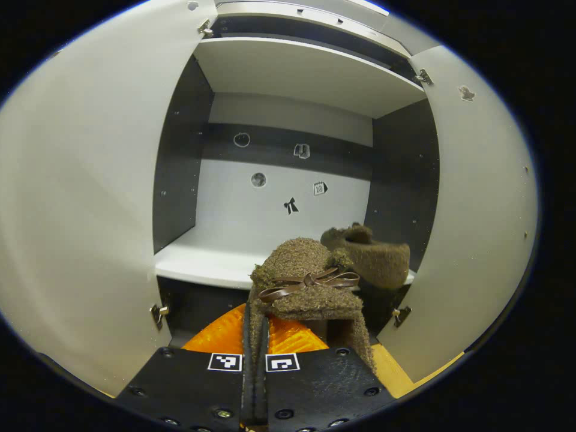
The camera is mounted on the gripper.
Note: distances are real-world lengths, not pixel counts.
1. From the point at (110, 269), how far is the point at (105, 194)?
8.3 centimeters
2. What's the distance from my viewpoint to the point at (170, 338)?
23.9 centimeters
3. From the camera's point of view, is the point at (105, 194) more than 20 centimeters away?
no
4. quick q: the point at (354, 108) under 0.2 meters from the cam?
no
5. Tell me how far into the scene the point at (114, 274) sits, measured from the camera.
12.2 centimeters
